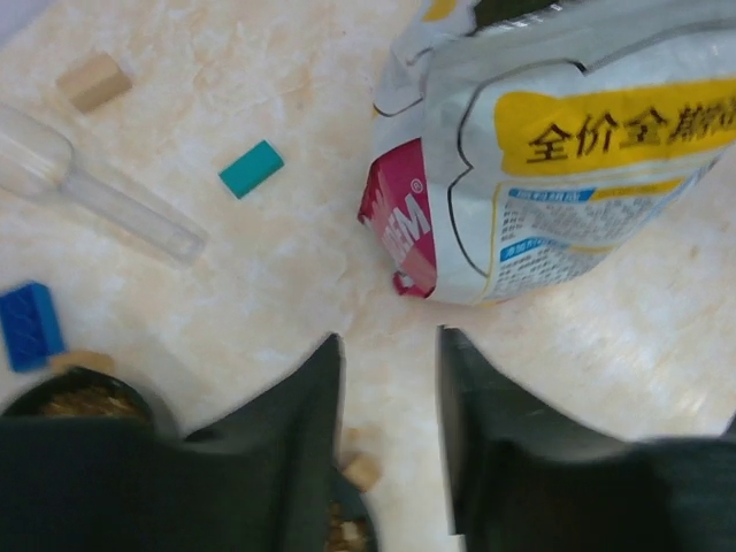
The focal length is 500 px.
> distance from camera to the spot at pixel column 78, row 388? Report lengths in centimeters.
36.0 cm.
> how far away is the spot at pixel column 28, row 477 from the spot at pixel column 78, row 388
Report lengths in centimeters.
38.0 cm.
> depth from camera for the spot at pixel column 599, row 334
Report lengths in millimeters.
384 mm.
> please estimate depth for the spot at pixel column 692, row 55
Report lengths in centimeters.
14.7 cm.
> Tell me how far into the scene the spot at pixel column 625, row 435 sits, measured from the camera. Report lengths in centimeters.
36.4 cm.
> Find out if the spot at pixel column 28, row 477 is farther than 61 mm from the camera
No.
